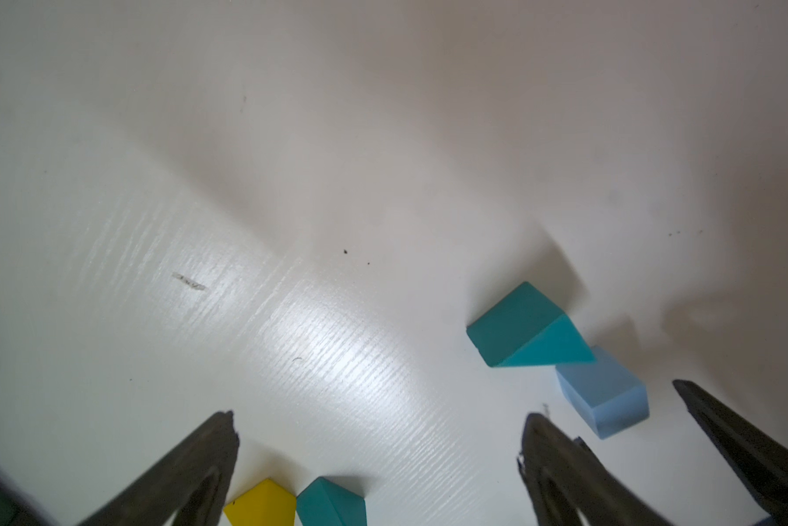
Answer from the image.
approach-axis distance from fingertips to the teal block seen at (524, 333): 4.5 cm
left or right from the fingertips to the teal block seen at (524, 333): right
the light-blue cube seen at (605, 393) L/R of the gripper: right
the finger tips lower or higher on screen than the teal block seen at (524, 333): lower
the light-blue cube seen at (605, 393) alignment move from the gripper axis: right by 11.5 cm; down by 3.5 cm
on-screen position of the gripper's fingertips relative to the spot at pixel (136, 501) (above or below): above
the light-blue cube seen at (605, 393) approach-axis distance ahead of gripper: 4.2 cm
